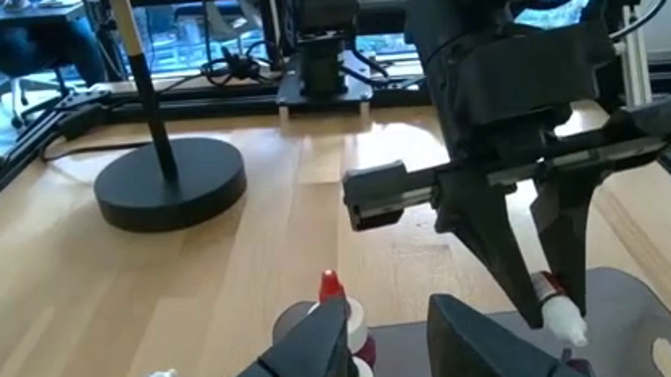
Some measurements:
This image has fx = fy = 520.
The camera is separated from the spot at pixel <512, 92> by 23.5 cm.
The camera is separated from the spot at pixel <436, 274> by 42.3 cm.
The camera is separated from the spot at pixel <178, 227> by 50.2 cm.
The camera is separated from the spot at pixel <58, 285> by 43.9 cm.
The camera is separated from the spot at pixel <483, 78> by 23.9 cm.
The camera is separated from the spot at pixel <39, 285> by 44.1 cm.
